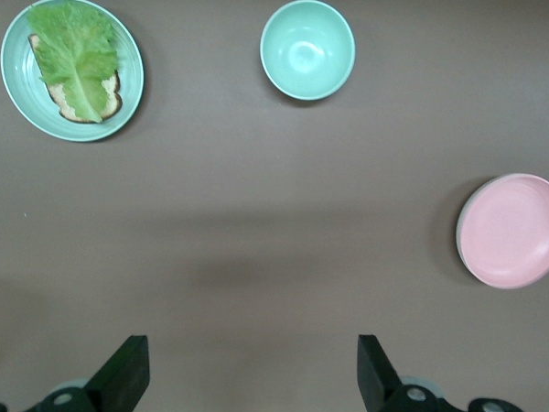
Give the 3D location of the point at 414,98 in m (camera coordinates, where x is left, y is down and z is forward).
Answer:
(-0.229, -0.175, 0.575)

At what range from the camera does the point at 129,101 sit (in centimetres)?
54.3

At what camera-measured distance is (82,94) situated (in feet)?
1.662

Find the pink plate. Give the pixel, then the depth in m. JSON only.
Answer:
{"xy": [514, 229], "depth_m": 0.613}

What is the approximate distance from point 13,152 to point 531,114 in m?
0.845

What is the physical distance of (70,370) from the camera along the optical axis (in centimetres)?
62.3

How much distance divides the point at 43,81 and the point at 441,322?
2.525 ft

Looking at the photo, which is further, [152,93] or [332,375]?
[332,375]

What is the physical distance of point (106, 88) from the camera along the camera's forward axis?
53.0 cm

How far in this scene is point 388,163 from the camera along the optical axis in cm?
59.0

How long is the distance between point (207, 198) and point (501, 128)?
0.507m

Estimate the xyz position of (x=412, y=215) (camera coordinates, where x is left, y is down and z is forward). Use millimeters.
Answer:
(-237, 17, 608)

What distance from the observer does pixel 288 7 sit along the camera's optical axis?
50.1cm

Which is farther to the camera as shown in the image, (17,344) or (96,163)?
(17,344)

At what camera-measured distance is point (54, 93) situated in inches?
20.84

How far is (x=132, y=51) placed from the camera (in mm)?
530

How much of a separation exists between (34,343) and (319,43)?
69.1 cm
